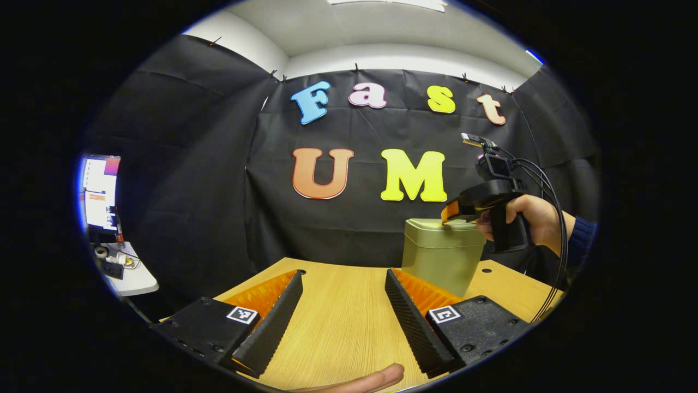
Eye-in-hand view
| measured depth of pixel (459,158) (meters) | 0.854 |
| can see the wooden tabletop | yes |
| estimated depth of pixel (268,250) (meters) | 0.839 |
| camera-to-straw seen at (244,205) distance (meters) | straw not found |
